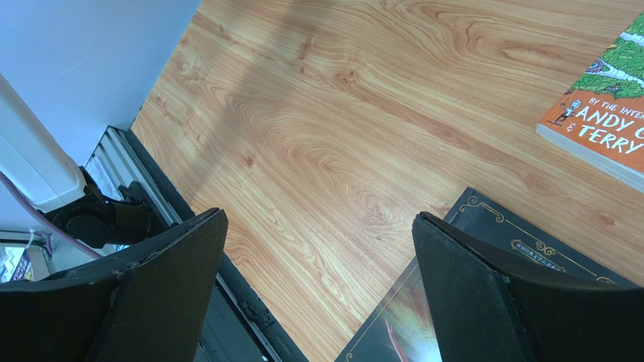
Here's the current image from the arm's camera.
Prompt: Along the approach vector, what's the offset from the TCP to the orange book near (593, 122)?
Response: 3.7 inches

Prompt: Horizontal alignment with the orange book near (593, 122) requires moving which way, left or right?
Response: right

